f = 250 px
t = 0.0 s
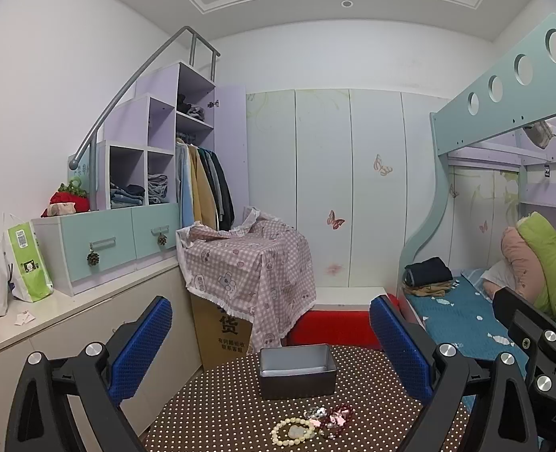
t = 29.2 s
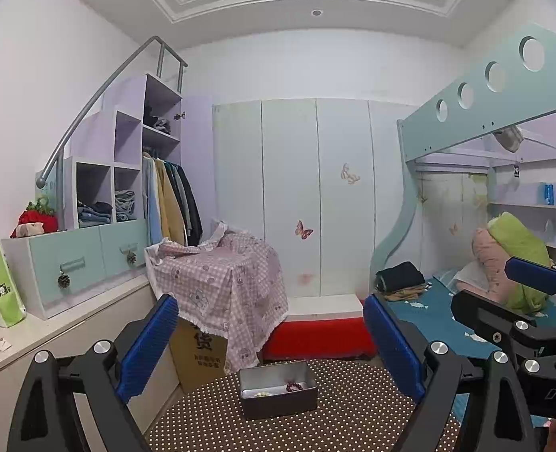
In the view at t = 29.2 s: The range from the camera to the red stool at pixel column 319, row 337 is 1465 mm.
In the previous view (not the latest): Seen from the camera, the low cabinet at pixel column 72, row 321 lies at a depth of 553 mm.
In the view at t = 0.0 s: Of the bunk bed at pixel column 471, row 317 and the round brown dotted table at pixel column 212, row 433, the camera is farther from the bunk bed.
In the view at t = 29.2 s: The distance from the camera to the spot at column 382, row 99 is 1649 mm.
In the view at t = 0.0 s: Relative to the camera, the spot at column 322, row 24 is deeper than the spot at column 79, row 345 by 1036 mm.
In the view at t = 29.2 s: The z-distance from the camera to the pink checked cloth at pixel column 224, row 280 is 1043 mm.
